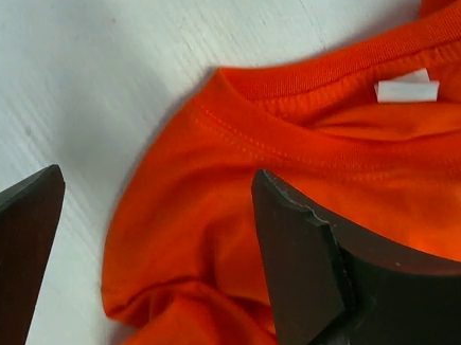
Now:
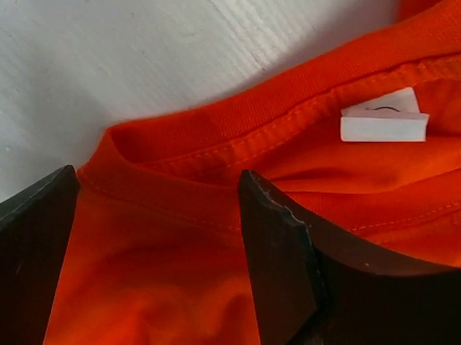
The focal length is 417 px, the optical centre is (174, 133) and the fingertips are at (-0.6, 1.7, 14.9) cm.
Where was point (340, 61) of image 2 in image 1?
[378, 46]
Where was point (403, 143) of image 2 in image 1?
[421, 103]
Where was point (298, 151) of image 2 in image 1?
[345, 107]
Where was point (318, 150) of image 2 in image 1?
[360, 107]
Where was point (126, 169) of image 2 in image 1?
[231, 96]
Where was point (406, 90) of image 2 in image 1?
[423, 70]
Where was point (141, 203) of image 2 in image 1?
[234, 127]
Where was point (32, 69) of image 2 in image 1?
[171, 20]
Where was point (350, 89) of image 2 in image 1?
[384, 67]
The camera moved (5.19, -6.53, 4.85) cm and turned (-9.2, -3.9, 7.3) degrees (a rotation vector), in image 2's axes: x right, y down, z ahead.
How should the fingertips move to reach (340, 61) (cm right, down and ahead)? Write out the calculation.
Match in image 1: (378, 46)
Lens distortion: small
Without the rotation = (378, 46) rotated by (9.2, 3.9, -7.3) degrees = (408, -62)
Disparity in y = -62 - 61 = -123 px
Pixels from centre = -62 - 133 = -195 px
Depth = (focal length * move down - pixels from centre * move ahead) / disparity = (417 * (-6.53) - (-195) * 4.85) / (-123) = (-2723.01 - (-945.75)) / (-123) = -1777.26 / (-123) = 14.4 cm
Right of the camera = (x - centre x) * depth / focal length = (340 - 174) * 14.4 / 417 = 5.7 cm
Down from the camera = (y - centre y) * depth / focal length = (61 - 133) * 14.4 / 417 = -2.5 cm
From the fingertips = (right, down, depth) - fingertips = (5.7, -2.5, 14.4) - (-0.6, 1.7, 14.9) = (6.3, -4.2, -0.5) cm
Would the fingertips close on that exact spot? no
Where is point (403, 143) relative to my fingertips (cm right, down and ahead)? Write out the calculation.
Match in image 1: (421, 103)
Lens distortion: small
Without the rotation = (421, 103) rotated by (9.2, 3.9, -7.3) degrees = (459, -4)
Disparity in y = -4 - 143 = -147 px
Pixels from centre = -4 - 133 = -137 px
Depth = (focal length * move down - pixels from centre * move ahead) / disparity = (417 * (-6.53) - (-137) * 4.85) / (-147) = (-2723.01 - (-664.45)) / (-147) = -2058.56 / (-147) = 14.0 cm
Right of the camera = (x - centre x) * depth / focal length = (403 - 174) * 14.0 / 417 = 7.7 cm
Down from the camera = (y - centre y) * depth / focal length = (143 - 133) * 14.0 / 417 = 0.3 cm
From the fingertips = (right, down, depth) - fingertips = (7.7, 0.3, 14.0) - (-0.6, 1.7, 14.9) = (8.3, -1.4, -0.9) cm
Would the fingertips close on that exact spot? no
